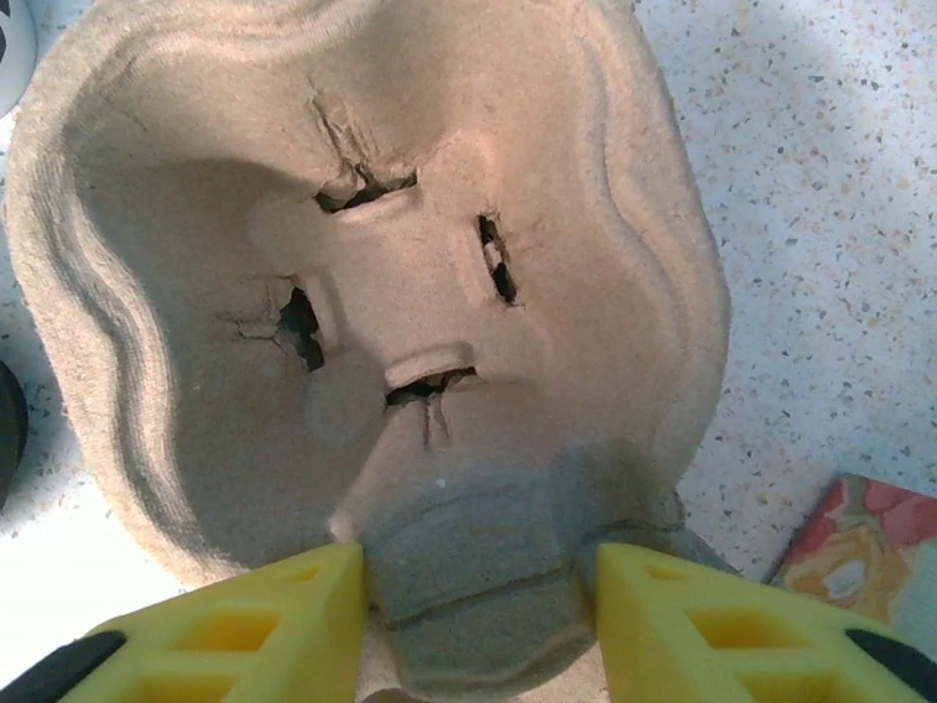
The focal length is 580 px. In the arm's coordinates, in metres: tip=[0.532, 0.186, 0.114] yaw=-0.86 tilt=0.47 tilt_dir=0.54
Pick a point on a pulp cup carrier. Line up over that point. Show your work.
Pulp cup carrier: at (439, 220)
Where the gripper would land: (479, 570)
Error right in the picture ≈ -0.005 m
Error up in the picture ≈ 0.068 m
Picture right, in the arm's axes = (cos(yaw), sin(yaw)) = (cos(-0.86), sin(-0.86)) = (0.652, -0.758)
Picture up, in the arm's axes = (-sin(yaw), cos(yaw)) = (0.758, 0.652)
Move = error right × picture right + error up × picture up = -0.005 × (0.652, -0.758) + 0.068 × (0.758, 0.652) = (0.048, 0.048) m
New position = tip + move = (0.532, 0.186) + (0.048, 0.048) = (0.580, 0.234) m
Distance to move = √(0.048² + 0.048²) = 0.068 m
Lined up before the move (within 0.02 m)? 0.068 ≥ 0.02, so no
